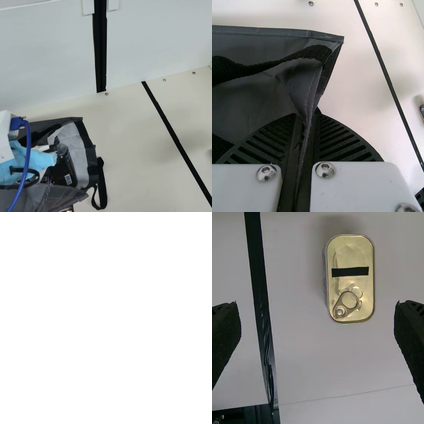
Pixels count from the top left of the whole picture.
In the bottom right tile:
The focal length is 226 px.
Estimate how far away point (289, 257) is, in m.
0.285
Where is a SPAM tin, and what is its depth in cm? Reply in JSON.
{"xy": [349, 257], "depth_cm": 25.3}
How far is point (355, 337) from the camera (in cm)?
31.4
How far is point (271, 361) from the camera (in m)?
0.297
